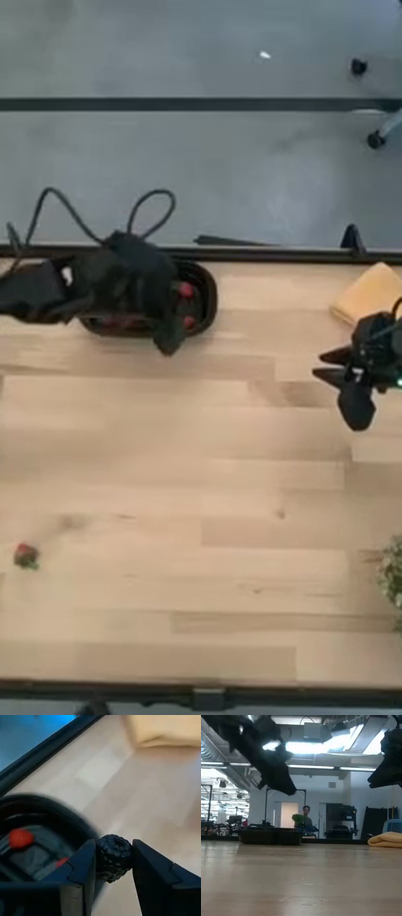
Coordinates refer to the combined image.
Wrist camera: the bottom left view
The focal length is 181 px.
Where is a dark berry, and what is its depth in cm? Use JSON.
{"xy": [113, 857], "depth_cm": 9.5}
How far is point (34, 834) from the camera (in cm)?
22.4
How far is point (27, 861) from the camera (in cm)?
21.3
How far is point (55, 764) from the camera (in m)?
0.304
